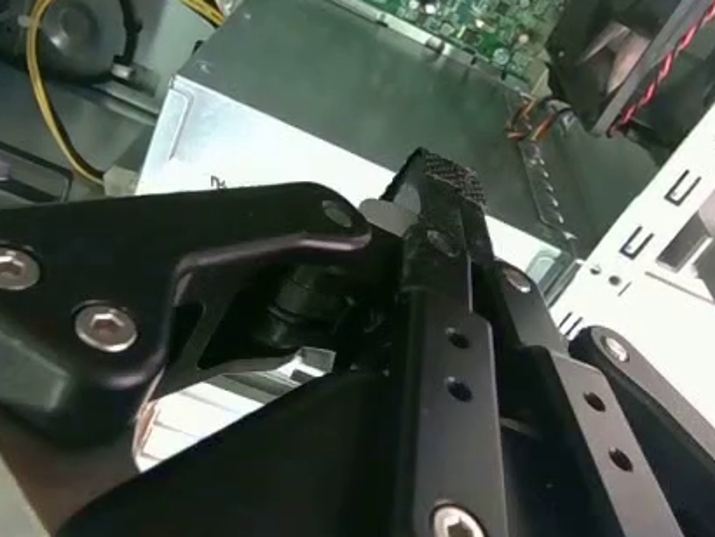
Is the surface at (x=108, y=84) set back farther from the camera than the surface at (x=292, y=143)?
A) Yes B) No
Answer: A
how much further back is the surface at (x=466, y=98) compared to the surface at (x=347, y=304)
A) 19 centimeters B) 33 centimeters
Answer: A
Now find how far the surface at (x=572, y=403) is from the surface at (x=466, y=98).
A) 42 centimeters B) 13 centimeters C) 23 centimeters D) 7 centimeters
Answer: C
